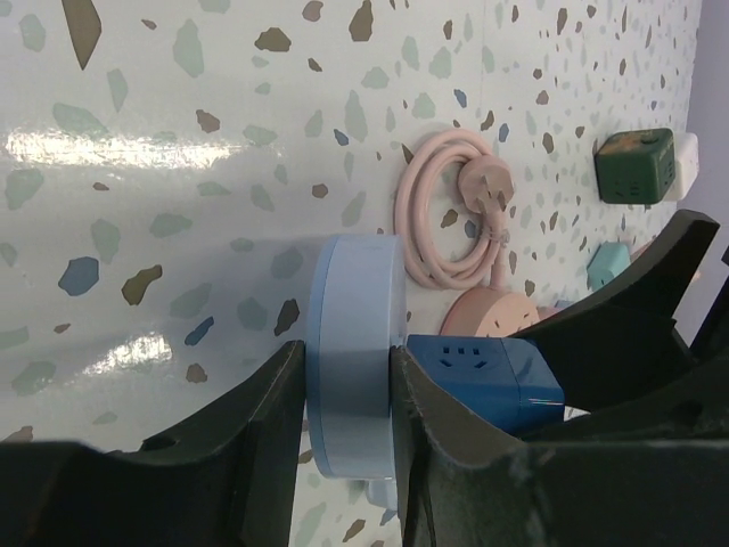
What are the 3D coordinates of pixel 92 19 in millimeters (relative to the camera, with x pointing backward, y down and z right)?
(-160, -94, -102)

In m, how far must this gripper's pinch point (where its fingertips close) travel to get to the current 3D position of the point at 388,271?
0.030

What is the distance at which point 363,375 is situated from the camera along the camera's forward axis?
0.141 meters

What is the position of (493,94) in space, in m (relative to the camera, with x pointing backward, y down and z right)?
(-0.325, -0.135, 0.090)

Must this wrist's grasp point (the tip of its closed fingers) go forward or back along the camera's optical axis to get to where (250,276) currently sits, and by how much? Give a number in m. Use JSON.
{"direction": "forward", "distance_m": 0.067}

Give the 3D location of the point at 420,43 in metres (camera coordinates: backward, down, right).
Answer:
(-0.269, -0.142, 0.030)

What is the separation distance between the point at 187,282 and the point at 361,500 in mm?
188

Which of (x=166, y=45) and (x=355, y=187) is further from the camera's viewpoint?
(x=355, y=187)

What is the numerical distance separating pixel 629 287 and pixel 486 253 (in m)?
0.145

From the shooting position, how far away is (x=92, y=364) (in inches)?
6.90

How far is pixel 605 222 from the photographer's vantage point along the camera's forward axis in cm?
49.2

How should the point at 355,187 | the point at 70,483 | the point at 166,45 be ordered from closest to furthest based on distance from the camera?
the point at 70,483
the point at 166,45
the point at 355,187

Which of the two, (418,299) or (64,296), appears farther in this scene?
(418,299)

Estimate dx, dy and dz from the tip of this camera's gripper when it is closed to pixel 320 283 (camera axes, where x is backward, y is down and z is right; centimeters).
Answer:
(-0.3, -2.2, -0.9)

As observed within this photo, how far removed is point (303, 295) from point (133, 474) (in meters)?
0.198

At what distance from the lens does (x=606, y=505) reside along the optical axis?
0.031 m

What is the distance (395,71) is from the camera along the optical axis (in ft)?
0.849

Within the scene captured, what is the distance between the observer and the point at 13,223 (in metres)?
0.153

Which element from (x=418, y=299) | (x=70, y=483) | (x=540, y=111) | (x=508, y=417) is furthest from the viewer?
(x=540, y=111)

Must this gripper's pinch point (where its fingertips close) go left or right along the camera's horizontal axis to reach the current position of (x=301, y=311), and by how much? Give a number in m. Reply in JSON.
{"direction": "left", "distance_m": 0.030}

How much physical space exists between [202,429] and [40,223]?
12.8 centimetres

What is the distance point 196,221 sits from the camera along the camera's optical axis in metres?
0.195

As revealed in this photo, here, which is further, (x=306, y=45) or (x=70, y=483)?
(x=306, y=45)

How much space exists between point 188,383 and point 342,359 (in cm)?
9.9

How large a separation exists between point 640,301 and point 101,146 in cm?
22.7

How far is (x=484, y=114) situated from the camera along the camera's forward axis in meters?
0.321

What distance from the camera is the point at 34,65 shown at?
5.95 inches
